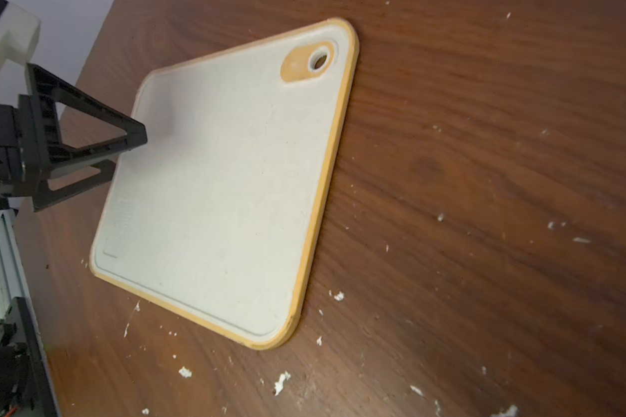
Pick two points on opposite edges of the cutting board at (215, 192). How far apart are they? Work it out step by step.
Real size ≈ 20.3 cm
Opposite edges: (187, 317), (250, 43)
Size in the image = √((250 - 187)² + (317 - 43)²) = 281 px
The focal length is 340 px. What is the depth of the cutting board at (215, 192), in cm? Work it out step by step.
Depth = focal length · real size / size in the image = 340 · 20.3 / 281 = 24.6 cm
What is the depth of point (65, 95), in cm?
24.1
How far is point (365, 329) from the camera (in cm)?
16.4
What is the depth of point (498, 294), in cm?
13.6
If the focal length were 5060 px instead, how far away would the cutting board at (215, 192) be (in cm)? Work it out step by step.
Depth = focal length · real size / size in the image = 5060 · 20.3 / 281 = 365.5 cm
